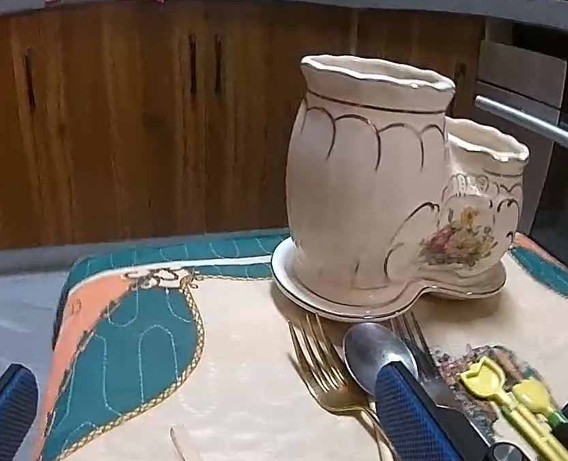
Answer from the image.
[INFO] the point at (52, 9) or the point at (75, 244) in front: The point at (52, 9).
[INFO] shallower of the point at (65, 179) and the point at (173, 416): The point at (173, 416).
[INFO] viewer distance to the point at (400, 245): 8.8 inches.
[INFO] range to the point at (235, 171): 45.0 inches.
